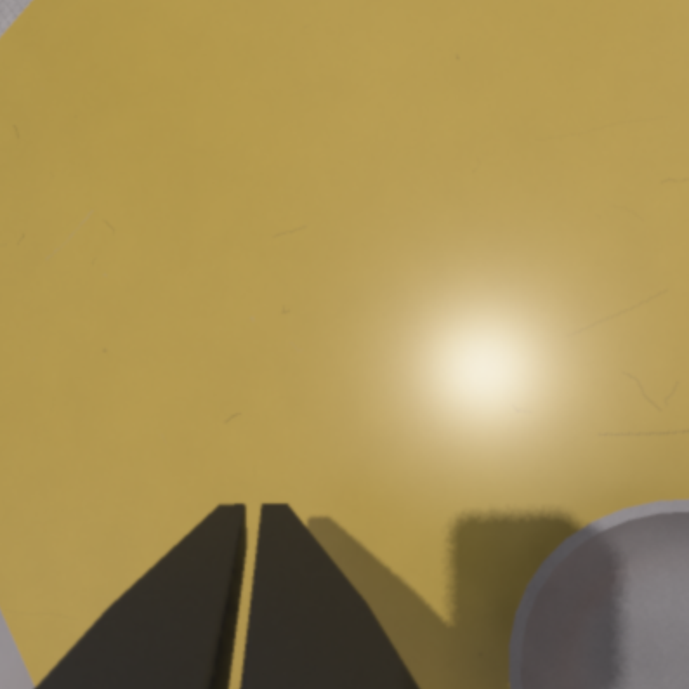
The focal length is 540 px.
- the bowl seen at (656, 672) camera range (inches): 6.2
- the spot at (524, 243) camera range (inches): 7.5
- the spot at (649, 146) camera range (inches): 7.3
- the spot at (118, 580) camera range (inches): 8.1
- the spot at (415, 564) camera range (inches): 7.1
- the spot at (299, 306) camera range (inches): 8.1
